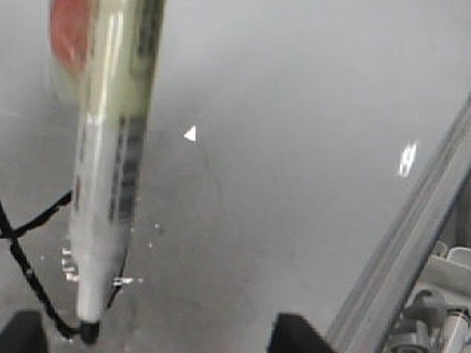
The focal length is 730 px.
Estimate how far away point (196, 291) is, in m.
0.245
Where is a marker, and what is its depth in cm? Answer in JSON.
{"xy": [128, 3], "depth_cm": 13.8}
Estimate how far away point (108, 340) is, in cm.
22.0
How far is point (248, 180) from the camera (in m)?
0.281
